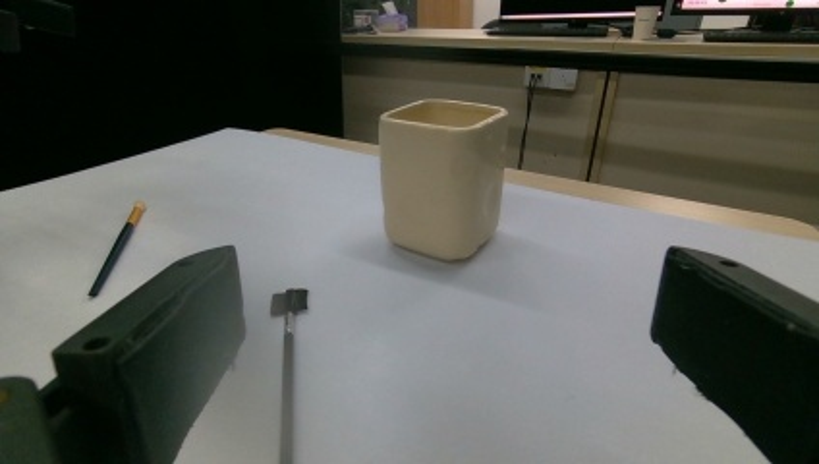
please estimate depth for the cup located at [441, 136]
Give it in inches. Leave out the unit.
11.2
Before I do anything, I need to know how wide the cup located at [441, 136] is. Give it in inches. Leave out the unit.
3.7
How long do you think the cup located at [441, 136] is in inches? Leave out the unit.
5.3
